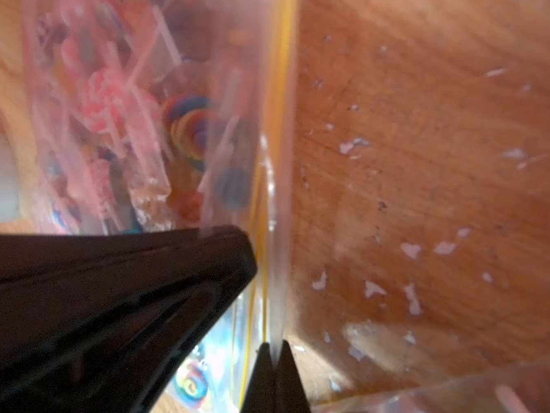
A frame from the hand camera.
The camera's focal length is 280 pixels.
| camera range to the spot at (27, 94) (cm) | 23.3 |
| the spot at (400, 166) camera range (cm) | 7.7 |
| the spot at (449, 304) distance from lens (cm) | 7.6 |
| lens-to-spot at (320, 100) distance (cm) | 8.7 |
